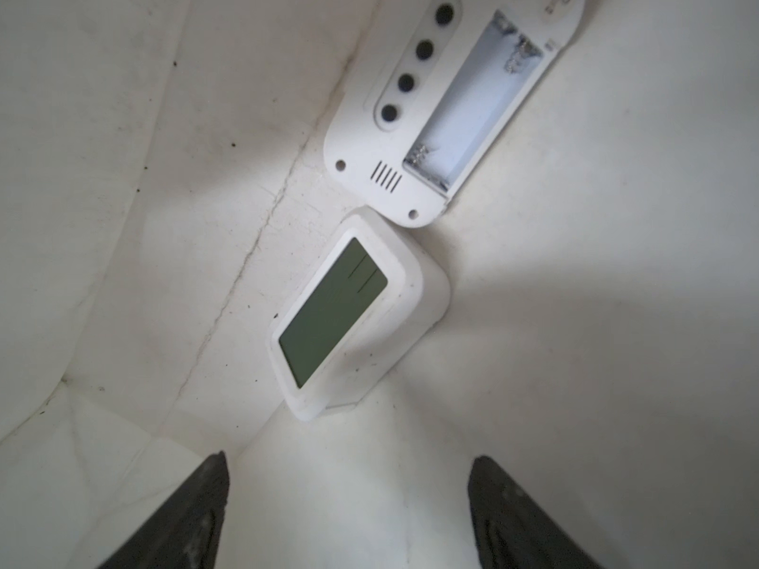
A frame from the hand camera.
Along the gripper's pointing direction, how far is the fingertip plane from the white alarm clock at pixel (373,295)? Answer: 4.7 cm
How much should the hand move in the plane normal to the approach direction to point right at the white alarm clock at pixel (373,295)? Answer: 1.0 cm to the right; 2.9 cm up
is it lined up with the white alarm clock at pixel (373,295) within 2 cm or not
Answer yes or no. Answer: no
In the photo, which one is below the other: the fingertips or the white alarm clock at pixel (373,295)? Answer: the fingertips
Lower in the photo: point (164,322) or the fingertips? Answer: the fingertips
